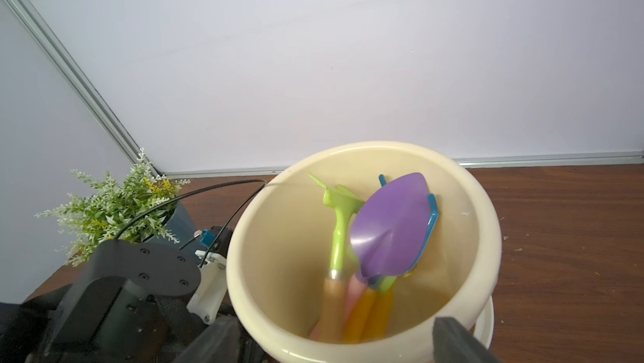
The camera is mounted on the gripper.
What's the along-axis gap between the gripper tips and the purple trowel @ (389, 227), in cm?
15.8 centimeters
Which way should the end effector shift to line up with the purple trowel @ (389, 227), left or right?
Right
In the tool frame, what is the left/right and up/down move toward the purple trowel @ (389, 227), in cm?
6.3 centimeters right, then 6.9 centimeters down
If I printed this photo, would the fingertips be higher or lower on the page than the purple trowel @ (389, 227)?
Lower
